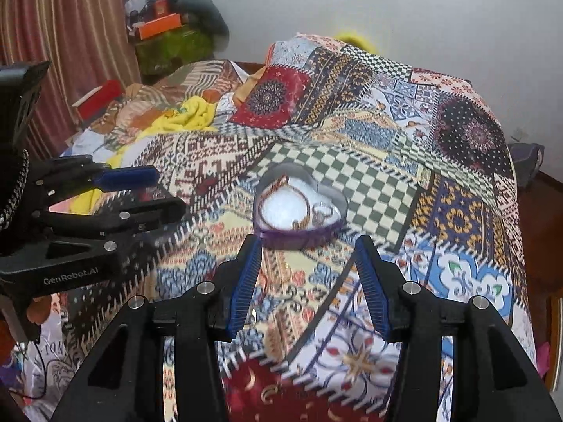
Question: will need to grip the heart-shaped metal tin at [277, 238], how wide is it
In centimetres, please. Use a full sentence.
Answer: In reality, the heart-shaped metal tin at [277, 238] is 9.4 centimetres wide.

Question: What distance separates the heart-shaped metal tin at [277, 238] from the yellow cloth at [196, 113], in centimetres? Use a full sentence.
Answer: The yellow cloth at [196, 113] lies at a distance from the heart-shaped metal tin at [277, 238] of about 52.4 centimetres.

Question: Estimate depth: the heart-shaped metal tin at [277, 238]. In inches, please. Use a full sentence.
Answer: The estimated depth of the heart-shaped metal tin at [277, 238] from the camera is 8.8 inches.

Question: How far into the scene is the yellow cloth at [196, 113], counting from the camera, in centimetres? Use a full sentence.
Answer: The estimated depth of the yellow cloth at [196, 113] from the camera is 60.0 centimetres.

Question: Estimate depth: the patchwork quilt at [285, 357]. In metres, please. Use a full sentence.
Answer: The patchwork quilt at [285, 357] has a depth from the camera of 0.153 metres.

